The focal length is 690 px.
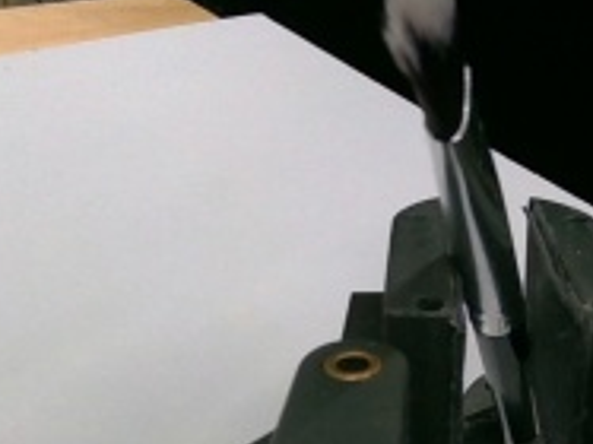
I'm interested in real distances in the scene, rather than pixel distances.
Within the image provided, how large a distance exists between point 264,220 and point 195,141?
0.077 meters

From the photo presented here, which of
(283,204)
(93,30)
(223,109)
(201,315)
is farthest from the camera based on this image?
(93,30)

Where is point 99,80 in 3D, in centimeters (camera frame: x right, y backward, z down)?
(-11.6, -44.3, -8.6)

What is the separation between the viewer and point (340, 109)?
482 mm

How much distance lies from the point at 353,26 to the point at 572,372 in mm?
1234

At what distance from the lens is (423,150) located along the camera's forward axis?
1.509 feet

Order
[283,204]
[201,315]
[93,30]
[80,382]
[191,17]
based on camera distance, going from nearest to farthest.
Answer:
[80,382] → [201,315] → [283,204] → [93,30] → [191,17]

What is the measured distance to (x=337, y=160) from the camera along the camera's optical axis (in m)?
0.427

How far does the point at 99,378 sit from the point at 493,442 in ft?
0.574

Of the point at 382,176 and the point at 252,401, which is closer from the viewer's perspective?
the point at 252,401

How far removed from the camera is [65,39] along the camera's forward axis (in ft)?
1.697

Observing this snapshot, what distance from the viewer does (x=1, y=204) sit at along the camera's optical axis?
337 millimetres

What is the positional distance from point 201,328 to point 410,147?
0.220 metres

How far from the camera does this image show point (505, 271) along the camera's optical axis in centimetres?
8.6

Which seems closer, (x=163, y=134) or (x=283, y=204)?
(x=283, y=204)

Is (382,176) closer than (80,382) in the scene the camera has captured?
No

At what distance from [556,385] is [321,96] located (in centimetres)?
42.4

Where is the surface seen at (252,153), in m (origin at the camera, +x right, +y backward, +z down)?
(-0.024, -0.414, -0.040)

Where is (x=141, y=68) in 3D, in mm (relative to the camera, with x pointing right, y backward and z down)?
(-97, -466, -99)

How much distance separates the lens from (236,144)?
419mm

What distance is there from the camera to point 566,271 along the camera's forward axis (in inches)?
3.12

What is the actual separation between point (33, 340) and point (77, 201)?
0.290 feet

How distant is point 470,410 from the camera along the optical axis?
0.138 m
